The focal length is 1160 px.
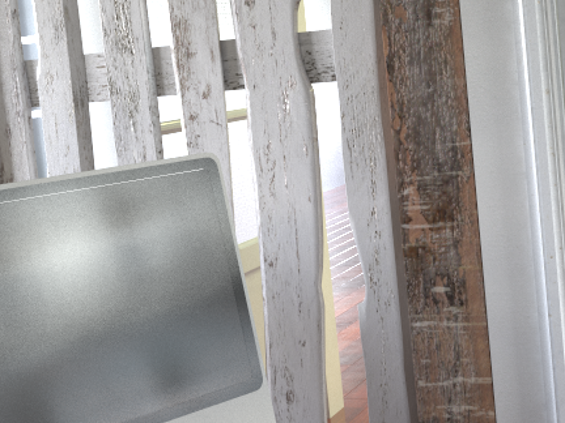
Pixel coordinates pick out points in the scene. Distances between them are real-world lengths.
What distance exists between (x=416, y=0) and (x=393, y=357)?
81 centimetres

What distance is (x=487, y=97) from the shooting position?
2413mm

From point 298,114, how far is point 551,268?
0.68 m

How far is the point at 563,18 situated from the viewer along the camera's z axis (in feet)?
7.74

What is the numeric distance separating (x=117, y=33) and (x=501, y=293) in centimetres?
112

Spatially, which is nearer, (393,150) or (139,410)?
(139,410)

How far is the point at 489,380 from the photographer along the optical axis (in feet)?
8.25

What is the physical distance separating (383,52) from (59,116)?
0.87 m

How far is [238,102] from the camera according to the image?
157 inches

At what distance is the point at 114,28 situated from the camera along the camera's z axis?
2.83 metres

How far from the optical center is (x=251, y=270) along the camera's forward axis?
13.2 ft

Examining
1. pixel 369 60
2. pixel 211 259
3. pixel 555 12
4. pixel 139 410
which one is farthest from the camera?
pixel 369 60

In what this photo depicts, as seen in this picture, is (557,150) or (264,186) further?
(264,186)

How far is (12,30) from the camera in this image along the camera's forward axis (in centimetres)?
295

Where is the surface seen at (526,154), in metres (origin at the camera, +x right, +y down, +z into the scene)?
(0.51, -0.12, 2.39)

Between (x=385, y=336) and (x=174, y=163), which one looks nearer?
(x=174, y=163)

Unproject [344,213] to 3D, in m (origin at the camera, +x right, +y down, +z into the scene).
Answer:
(0.53, 0.02, 9.88)

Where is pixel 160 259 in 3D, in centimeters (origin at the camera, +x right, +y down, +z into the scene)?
(-16, 6, 152)

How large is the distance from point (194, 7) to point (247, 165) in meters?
1.36

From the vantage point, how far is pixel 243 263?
396cm

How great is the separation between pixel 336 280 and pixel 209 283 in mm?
5453

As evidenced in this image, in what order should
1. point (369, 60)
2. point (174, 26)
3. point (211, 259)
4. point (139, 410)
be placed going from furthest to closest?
point (174, 26), point (369, 60), point (211, 259), point (139, 410)

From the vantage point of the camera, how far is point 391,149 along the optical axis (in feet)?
8.46
